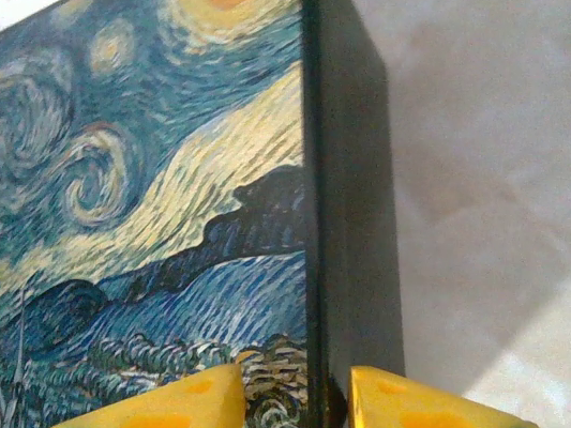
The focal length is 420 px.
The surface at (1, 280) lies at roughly 0.140 m from the camera.
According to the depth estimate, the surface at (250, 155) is 0.105 m from the camera.
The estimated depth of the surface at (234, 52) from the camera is 0.113 m.
